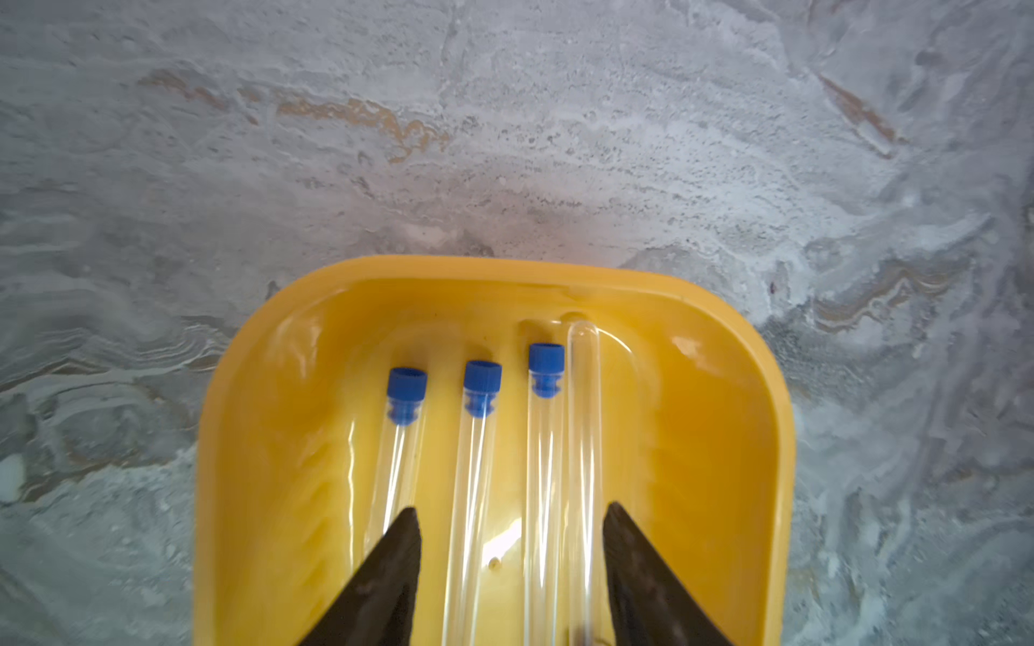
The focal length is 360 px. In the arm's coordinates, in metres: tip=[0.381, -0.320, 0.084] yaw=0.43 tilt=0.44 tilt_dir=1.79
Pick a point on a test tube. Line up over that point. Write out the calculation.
Test tube: at (482, 378)
Spot straight below the gripper: (498, 434)
Offset right in the picture ≈ -0.007 m
Offset up in the picture ≈ 0.026 m
Picture right, in the arm's axes = (cos(yaw), sin(yaw)) = (cos(0.43), sin(0.43)) = (0.909, 0.417)
Picture up, in the arm's axes = (-sin(yaw), cos(yaw)) = (-0.417, 0.909)
Move = offset right * picture right + offset up * picture up = -0.007 * (0.909, 0.417) + 0.026 * (-0.417, 0.909) = (-0.017, 0.021) m
New position = tip + move = (0.381, -0.320) + (-0.017, 0.021) = (0.364, -0.299) m
Distance to move = sqrt((-0.017)^2 + 0.021^2) = 0.027 m
Lined up before moving (within 0.02 m)? 0.027 >= 0.02, so no
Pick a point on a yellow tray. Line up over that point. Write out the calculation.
Yellow tray: at (698, 418)
Spot straight below the gripper: (498, 434)
Offset right in the picture ≈ 0.074 m
Offset up in the picture ≈ 0.013 m
Picture right, in the arm's axes = (cos(yaw), sin(yaw)) = (cos(0.43), sin(0.43)) = (0.909, 0.417)
Picture up, in the arm's axes = (-sin(yaw), cos(yaw)) = (-0.417, 0.909)
Move = offset right * picture right + offset up * picture up = 0.074 * (0.909, 0.417) + 0.013 * (-0.417, 0.909) = (0.062, 0.043) m
New position = tip + move = (0.381, -0.320) + (0.062, 0.043) = (0.443, -0.277) m
Distance to move = sqrt(0.062^2 + 0.043^2) = 0.075 m
Lined up before moving (within 0.02 m)? 0.075 >= 0.02, so no
